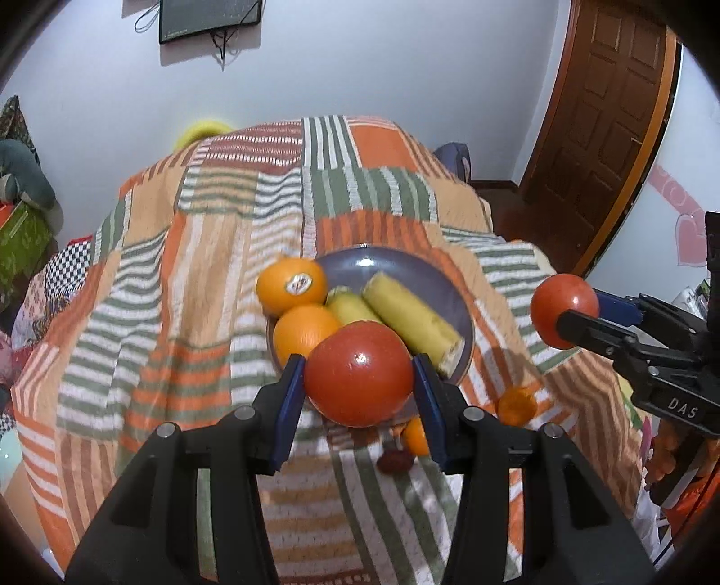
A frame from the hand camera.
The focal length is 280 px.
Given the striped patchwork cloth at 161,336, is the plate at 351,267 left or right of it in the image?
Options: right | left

right

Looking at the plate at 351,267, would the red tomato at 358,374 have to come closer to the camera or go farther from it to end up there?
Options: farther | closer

farther

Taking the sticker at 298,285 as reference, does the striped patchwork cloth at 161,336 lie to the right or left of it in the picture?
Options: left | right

left

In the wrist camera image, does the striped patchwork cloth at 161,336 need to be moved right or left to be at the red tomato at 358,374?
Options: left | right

right

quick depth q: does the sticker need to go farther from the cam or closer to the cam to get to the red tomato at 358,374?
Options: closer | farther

closer

